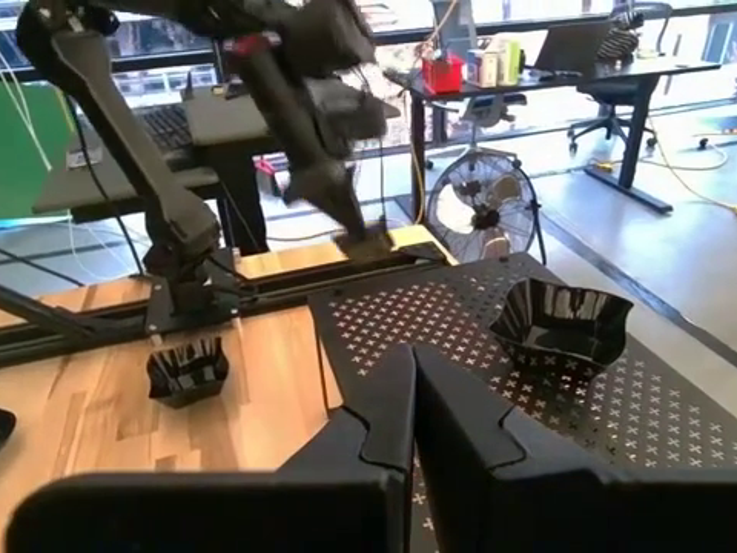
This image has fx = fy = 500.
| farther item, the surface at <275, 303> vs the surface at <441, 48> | the surface at <441, 48> |
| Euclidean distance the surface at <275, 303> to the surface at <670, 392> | 510 mm |
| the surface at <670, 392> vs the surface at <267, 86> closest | the surface at <670, 392> |
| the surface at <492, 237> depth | 2162 mm |
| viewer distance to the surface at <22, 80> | 2952 mm |
